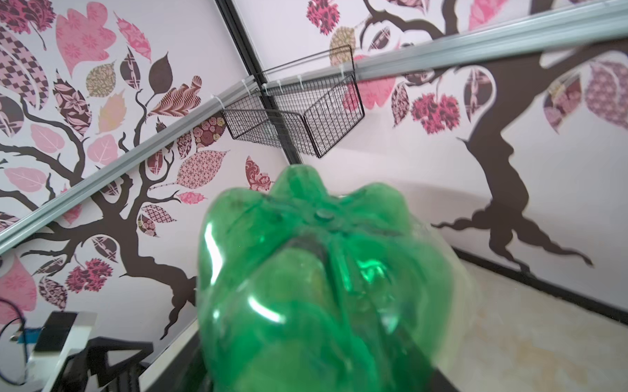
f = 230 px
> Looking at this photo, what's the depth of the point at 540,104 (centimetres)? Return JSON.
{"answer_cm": 34.2}
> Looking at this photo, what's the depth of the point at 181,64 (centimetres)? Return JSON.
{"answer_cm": 56.5}
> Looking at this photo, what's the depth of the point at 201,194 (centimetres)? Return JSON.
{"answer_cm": 67.5}
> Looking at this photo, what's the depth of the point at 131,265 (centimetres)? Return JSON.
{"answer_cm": 59.7}
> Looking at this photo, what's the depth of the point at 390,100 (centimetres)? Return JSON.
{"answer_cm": 48.0}
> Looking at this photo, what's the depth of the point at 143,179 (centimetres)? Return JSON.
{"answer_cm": 57.0}
